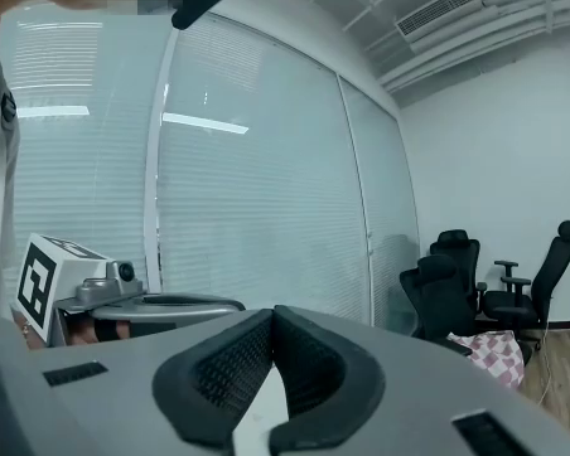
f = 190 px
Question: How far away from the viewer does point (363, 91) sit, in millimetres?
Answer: ~1369 mm

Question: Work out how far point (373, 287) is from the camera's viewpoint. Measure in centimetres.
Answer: ~114.9 cm

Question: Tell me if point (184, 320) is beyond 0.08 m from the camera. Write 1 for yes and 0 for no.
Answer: 1

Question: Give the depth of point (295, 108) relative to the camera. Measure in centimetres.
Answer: ~87.0 cm

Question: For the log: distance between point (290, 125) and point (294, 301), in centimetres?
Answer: ~80.6 cm

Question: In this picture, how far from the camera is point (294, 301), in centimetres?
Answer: ~77.6 cm

